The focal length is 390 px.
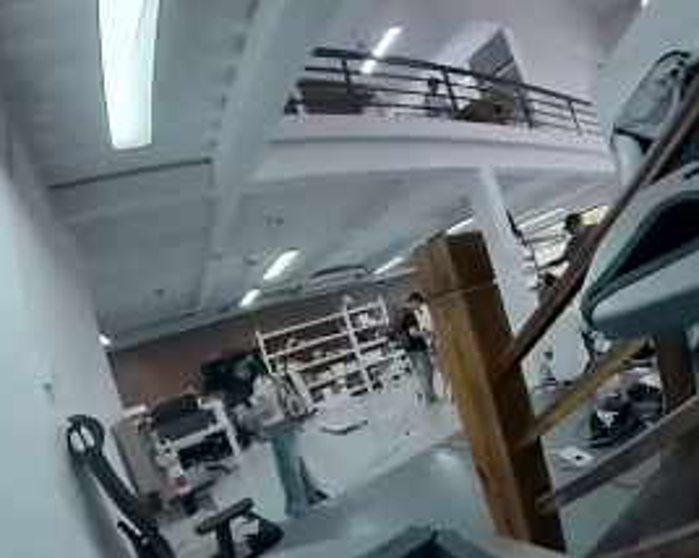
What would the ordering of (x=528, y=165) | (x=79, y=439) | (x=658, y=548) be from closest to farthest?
(x=658, y=548)
(x=79, y=439)
(x=528, y=165)

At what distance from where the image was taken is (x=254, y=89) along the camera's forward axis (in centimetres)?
192.9

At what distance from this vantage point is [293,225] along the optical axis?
4780 millimetres

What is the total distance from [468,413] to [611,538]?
71.7 cm

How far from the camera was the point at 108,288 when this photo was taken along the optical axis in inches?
184.32

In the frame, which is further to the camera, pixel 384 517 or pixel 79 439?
pixel 384 517

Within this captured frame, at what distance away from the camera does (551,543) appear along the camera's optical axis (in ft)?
3.00

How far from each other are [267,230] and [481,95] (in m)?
3.19

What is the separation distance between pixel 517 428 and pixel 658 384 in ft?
6.98

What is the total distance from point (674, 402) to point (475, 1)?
5.64m

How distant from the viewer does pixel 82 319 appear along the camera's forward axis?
8.379ft

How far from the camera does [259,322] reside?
6735 mm

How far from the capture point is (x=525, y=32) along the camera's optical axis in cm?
560.2

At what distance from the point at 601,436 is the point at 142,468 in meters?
2.96

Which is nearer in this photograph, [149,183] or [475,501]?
[475,501]

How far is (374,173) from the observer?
3.45m

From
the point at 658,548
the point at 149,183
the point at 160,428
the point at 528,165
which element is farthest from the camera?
the point at 160,428

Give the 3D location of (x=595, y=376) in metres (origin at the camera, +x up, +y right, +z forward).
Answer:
(-0.202, 0.527, 0.719)

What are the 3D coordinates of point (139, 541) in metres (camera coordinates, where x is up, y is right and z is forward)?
(-0.998, -0.890, 1.318)

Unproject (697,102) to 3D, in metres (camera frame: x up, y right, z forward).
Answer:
(0.314, 0.537, 0.469)

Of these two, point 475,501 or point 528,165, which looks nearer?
point 475,501

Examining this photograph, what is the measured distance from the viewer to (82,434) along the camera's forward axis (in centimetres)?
138.8

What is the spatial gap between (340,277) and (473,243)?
211.34 inches
